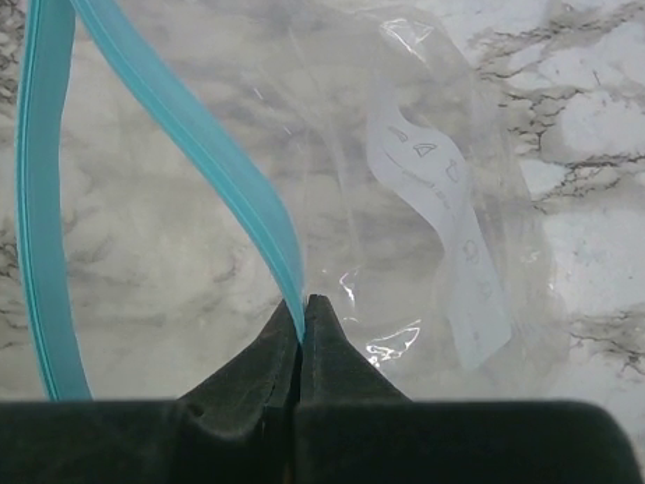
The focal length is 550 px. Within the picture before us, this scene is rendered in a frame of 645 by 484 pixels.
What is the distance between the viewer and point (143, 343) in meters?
0.327

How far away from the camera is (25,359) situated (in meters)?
0.326

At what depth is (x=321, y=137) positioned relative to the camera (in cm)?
34.5

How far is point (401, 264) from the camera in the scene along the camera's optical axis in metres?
0.335

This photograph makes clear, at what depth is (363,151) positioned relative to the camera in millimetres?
344

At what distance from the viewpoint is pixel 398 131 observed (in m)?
0.347

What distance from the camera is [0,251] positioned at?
33.4 centimetres

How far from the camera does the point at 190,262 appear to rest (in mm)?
334

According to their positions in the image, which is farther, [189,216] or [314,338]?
[189,216]

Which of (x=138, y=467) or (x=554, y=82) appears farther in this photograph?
(x=554, y=82)

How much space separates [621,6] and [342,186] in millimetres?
226

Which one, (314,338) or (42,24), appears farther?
(42,24)

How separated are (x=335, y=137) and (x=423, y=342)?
138mm

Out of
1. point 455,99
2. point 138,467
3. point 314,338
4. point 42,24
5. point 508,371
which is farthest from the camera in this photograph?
point 455,99

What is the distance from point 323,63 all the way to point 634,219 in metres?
0.221

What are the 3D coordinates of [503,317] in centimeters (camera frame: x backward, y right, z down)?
(-33.1, 11.0, 4.6)

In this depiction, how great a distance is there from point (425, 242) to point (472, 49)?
132 millimetres

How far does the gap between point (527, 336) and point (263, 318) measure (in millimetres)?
160

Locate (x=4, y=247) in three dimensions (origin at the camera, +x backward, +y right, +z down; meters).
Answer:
(-0.334, -0.193, 0.003)

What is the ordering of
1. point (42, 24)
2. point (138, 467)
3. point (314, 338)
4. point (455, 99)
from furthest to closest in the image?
1. point (455, 99)
2. point (42, 24)
3. point (314, 338)
4. point (138, 467)

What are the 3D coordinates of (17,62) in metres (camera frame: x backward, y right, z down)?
(-0.351, -0.196, -0.116)

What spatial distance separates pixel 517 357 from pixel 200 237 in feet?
0.673

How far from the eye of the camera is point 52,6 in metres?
0.133
